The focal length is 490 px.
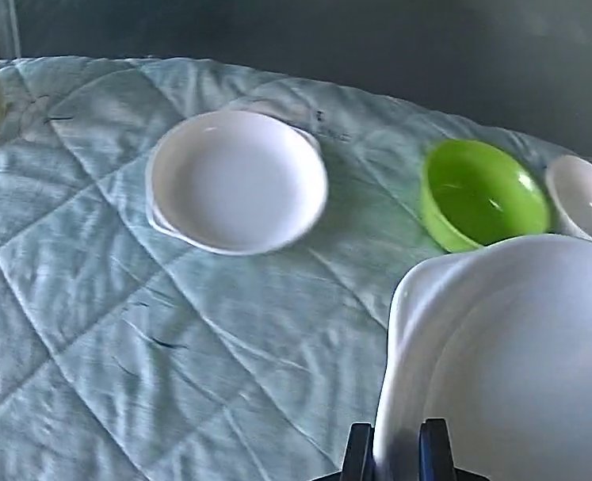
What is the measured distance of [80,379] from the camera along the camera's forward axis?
31.3 centimetres

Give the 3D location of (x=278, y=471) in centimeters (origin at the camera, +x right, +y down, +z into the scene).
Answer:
(-1.7, 15.5, 30.7)

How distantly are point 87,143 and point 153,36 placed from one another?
0.222 meters

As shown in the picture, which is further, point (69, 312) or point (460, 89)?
point (460, 89)

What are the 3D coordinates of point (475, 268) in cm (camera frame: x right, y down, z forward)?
(4.8, 0.7, 12.5)

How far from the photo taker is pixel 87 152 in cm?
40.6

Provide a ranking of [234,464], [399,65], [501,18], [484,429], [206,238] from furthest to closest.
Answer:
[399,65] > [501,18] > [206,238] > [234,464] > [484,429]

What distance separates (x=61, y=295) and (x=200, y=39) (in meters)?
0.374

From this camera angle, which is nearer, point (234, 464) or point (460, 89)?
point (234, 464)

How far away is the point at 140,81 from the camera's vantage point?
0.453 meters

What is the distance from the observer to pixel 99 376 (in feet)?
1.041

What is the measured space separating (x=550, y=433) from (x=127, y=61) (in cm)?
49.4

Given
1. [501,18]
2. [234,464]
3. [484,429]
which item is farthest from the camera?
[501,18]

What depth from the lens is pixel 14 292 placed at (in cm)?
33.3

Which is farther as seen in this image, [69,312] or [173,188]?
[173,188]

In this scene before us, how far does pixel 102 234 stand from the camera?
14.64 inches

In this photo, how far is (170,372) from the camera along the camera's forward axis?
1.080ft

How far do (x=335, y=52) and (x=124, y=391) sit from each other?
1.614 feet

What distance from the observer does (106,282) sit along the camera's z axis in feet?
1.159

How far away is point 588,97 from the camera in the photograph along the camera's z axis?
0.644 meters

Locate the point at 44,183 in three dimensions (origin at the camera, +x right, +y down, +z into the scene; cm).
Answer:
(-22.0, -5.5, 38.2)

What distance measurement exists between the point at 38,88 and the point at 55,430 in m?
0.324

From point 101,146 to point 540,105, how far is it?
626 millimetres
